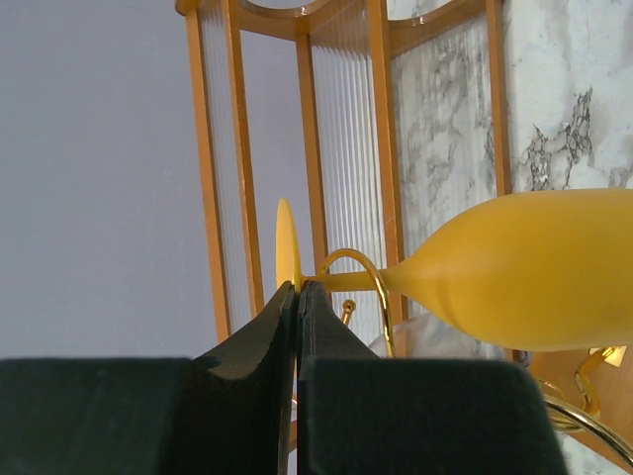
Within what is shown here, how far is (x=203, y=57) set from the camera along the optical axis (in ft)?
1.280

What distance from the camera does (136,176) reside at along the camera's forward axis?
50.2 centimetres

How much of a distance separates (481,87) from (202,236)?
16.63 inches

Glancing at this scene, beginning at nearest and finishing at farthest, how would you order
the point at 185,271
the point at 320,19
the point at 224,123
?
the point at 224,123
the point at 320,19
the point at 185,271

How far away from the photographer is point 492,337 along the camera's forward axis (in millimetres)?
164

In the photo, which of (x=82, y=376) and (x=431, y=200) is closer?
(x=82, y=376)

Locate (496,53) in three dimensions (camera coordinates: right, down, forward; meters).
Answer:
(0.187, -0.201, 0.409)

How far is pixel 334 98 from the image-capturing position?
48.6 centimetres

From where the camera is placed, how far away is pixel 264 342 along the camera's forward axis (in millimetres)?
87

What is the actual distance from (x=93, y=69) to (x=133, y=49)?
51mm

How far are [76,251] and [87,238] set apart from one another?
0.068ft

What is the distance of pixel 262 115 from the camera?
0.545m

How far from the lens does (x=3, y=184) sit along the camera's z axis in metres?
0.425

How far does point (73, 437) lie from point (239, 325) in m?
0.380

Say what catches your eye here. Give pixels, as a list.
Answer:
- wine glass (524, 267)

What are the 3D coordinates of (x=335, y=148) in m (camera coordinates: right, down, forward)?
(0.020, -0.117, 0.486)

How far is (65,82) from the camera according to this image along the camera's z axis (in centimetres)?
43.1
